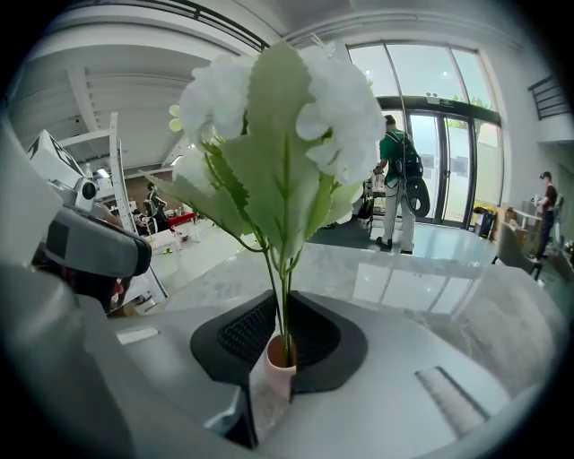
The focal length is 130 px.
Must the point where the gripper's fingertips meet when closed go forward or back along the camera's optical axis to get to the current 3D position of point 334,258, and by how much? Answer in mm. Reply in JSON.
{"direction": "forward", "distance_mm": 301}

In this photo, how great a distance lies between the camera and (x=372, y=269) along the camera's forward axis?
331 millimetres

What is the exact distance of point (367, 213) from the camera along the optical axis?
8.090 ft

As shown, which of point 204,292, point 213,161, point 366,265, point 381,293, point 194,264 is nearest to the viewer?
point 213,161

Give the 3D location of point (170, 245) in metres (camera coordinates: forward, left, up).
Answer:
(1.401, 1.440, -0.241)

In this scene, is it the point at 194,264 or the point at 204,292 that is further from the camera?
the point at 194,264

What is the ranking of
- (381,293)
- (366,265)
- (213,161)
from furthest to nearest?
(366,265) → (381,293) → (213,161)

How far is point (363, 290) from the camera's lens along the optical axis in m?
0.271

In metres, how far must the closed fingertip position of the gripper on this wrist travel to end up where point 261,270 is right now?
0.300

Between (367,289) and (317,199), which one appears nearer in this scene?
(317,199)

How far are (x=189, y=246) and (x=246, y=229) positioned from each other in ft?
12.574

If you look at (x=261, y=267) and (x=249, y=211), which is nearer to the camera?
(x=249, y=211)

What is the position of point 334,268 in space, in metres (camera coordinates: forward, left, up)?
(0.363, -0.136, -0.120)

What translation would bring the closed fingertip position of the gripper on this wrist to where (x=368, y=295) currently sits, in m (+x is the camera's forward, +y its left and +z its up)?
(0.147, -0.188, -0.100)

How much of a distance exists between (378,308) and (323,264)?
0.191 meters

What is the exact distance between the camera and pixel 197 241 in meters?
3.296

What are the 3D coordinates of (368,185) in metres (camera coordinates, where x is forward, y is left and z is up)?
(2.360, -1.605, 0.799)

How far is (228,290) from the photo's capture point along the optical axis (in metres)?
0.312

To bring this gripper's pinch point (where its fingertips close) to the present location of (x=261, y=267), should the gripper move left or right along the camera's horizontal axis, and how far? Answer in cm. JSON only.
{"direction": "left", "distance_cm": 6.7}

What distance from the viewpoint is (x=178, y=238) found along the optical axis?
11.445ft

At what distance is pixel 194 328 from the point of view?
20.3 centimetres

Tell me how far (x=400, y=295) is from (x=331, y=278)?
0.556 ft

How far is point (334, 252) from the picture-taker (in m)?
0.443

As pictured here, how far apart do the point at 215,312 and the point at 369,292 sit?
341mm

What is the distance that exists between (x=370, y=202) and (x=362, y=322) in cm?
277.0

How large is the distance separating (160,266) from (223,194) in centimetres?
323.7

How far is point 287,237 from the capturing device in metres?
0.079
